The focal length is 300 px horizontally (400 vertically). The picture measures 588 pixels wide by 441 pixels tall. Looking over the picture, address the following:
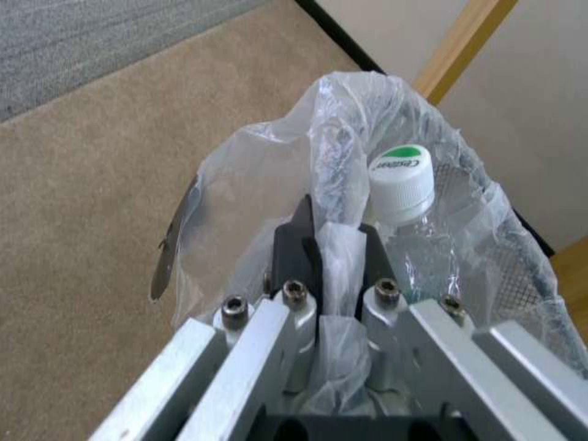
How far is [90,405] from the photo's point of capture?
35.1 centimetres

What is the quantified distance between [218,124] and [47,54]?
1.049ft

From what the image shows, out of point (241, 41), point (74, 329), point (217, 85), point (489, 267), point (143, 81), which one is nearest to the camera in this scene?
point (489, 267)

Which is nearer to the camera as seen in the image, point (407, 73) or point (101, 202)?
point (101, 202)

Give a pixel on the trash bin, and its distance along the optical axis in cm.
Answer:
(520,276), 19.8 cm

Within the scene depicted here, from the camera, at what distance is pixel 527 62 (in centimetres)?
96.9

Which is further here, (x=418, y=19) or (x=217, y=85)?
(x=418, y=19)

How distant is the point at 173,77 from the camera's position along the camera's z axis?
66.2 cm

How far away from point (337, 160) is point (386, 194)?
0.159 ft

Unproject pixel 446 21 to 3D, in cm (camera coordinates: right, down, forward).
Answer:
(52.6, -52.3, 101.1)

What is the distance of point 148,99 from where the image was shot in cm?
60.0

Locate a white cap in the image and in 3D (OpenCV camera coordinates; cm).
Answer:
(400, 177), at (5.4, -1.7, 14.8)

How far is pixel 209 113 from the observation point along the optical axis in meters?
0.664

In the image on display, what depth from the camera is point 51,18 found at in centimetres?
57.9

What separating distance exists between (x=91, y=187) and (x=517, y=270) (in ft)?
1.802

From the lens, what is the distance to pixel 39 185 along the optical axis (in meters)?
0.432

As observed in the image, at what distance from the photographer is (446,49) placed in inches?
24.72

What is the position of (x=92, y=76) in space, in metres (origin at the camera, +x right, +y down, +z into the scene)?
(-0.388, -0.212, 0.563)

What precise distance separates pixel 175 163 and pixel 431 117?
0.494m

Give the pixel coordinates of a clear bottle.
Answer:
(423, 245)
